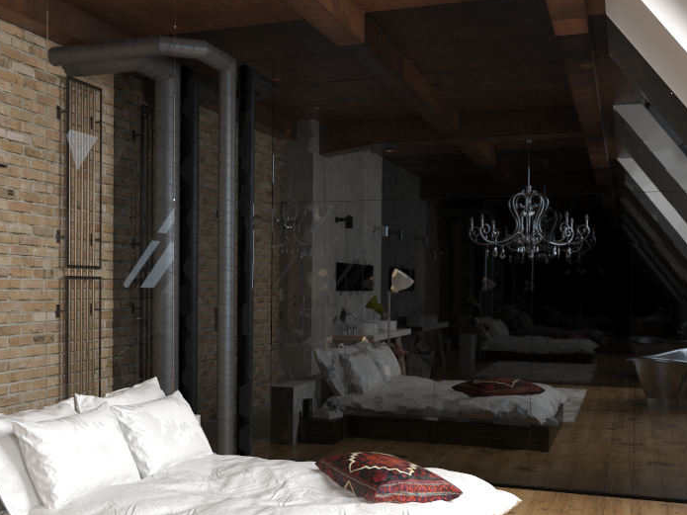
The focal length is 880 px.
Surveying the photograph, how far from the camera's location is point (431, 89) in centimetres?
634

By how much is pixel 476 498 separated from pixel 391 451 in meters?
2.15

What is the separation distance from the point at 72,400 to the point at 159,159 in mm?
1904

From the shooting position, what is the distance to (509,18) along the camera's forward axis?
620cm

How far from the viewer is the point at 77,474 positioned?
12.3 ft

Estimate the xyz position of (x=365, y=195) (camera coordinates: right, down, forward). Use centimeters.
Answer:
(15, -45, 646)

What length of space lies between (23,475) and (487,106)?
4011 millimetres

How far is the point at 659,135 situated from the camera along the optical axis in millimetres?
5882

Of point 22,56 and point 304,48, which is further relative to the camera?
point 304,48

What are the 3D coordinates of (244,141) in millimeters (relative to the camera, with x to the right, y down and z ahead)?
(-763, -889, 6762)

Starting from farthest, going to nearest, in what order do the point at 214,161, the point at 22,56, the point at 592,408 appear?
the point at 214,161 > the point at 592,408 > the point at 22,56

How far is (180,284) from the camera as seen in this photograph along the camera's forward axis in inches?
271

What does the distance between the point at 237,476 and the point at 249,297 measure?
251cm

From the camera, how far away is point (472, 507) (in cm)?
405

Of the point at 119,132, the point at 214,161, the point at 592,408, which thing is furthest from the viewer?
the point at 214,161

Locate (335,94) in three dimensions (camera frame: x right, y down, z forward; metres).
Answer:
(-0.06, -1.20, 6.55)

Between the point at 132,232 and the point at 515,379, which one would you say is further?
the point at 515,379

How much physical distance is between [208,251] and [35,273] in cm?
242

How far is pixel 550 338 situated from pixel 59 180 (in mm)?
3371

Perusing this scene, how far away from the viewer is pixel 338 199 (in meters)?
6.52

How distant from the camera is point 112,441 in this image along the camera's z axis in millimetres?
4084

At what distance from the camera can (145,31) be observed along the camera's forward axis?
559 cm

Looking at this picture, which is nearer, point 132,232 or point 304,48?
point 132,232
